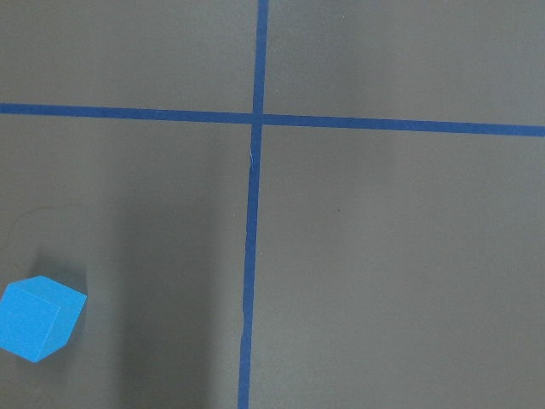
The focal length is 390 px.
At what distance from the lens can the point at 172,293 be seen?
37.0cm

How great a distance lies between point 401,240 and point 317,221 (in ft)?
0.269

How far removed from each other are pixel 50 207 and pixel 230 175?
174 mm

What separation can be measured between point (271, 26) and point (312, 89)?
73 millimetres

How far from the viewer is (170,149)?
376 millimetres

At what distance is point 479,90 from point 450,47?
51 mm

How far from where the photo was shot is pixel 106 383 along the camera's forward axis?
1.203ft

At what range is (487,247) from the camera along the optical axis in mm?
373

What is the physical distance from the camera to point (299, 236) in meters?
0.373

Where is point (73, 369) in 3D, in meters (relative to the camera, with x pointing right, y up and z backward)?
(-0.187, -0.156, -0.367)

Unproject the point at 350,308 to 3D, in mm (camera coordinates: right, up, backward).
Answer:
(73, -100, -370)

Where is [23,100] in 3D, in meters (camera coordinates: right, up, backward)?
(-0.240, 0.099, -0.377)

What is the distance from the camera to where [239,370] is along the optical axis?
368 millimetres

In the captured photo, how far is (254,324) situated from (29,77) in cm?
32.1

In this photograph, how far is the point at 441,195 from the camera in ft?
1.230

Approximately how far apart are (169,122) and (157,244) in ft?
0.386

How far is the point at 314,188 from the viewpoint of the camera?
0.375m

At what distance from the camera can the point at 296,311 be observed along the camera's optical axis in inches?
14.57
